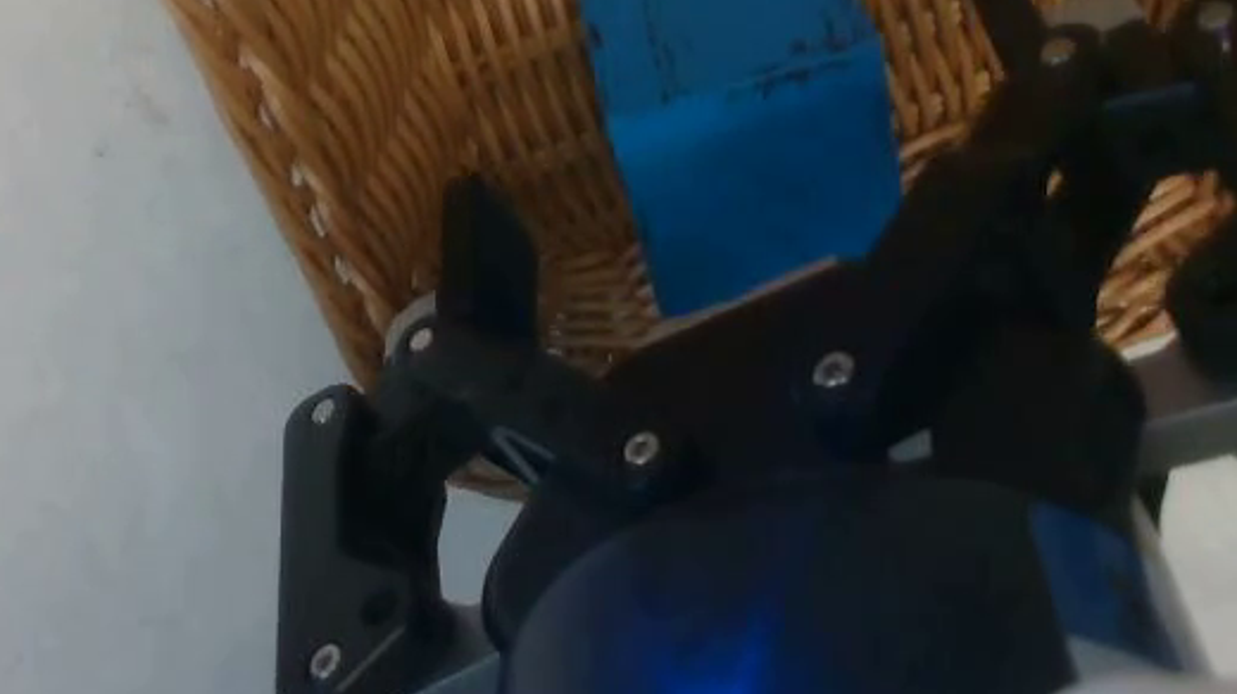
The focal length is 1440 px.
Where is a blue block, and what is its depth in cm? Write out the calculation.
Pixel: (738, 51)
Edges: (616, 154), (883, 75)
Size in the image = √((883 − 616)² + (154 − 75)²) = 278 px
Real size ≈ 4.7 cm
Depth = focal length × real size ÷ size in the image = 1440 × 4.7 ÷ 278 = 24.3 cm
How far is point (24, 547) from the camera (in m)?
0.40
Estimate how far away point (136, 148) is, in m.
0.33
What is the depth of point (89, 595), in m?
0.41
